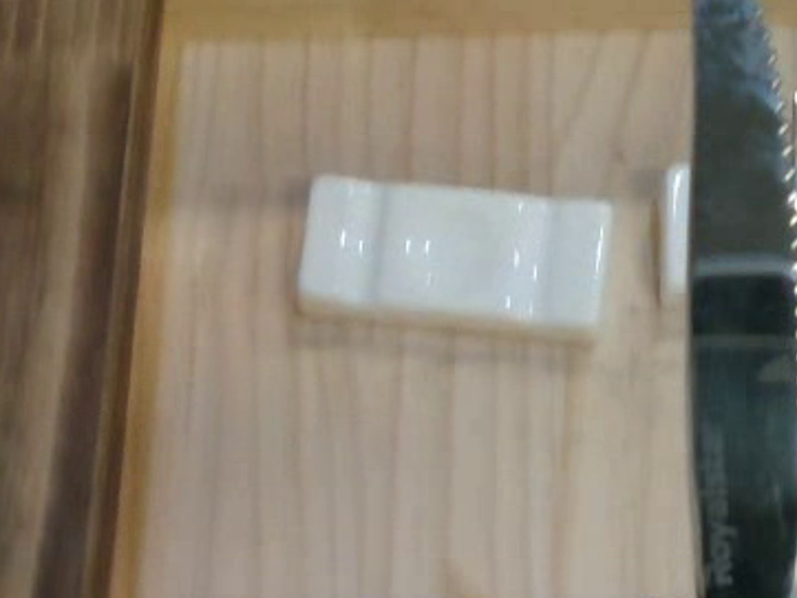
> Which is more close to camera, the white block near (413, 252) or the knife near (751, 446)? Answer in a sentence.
For the white block near (413, 252) versus the knife near (751, 446), closer to the camera is the knife.
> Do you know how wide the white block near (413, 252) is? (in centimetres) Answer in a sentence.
The white block near (413, 252) measures 4.6 centimetres across.
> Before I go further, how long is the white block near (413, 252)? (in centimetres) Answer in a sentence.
In the real world, the longest dimension of the white block near (413, 252) is about 10.2 centimetres.
